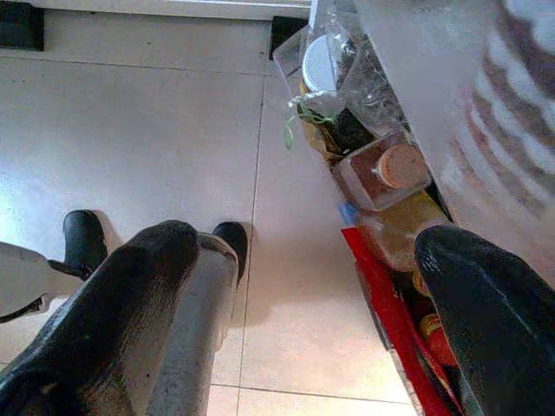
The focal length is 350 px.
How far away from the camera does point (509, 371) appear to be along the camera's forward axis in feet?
0.217

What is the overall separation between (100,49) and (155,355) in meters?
0.701

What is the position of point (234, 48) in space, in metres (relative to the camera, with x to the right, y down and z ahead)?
(-0.077, -0.284, 0.625)

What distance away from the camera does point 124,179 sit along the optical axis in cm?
64.0

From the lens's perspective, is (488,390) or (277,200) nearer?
(488,390)

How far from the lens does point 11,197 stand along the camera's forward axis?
645mm

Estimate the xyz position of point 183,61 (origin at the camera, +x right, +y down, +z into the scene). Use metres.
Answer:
(-0.169, -0.261, 0.626)

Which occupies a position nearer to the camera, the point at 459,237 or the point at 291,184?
the point at 459,237

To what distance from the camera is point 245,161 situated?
63.9 cm

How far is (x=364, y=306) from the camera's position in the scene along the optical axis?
0.648m

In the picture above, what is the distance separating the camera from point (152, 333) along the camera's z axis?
0.073 metres

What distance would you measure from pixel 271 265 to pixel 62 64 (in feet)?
1.722

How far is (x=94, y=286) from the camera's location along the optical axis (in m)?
0.066

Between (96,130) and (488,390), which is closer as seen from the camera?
(488,390)

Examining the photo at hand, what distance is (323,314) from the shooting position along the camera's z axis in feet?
2.131

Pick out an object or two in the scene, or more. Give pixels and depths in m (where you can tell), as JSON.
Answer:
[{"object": "small cork-topped jar", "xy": [381, 173]}, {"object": "tiled floor", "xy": [140, 139], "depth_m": 0.637}]

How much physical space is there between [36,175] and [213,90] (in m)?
0.360

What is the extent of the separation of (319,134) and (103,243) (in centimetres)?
44.1
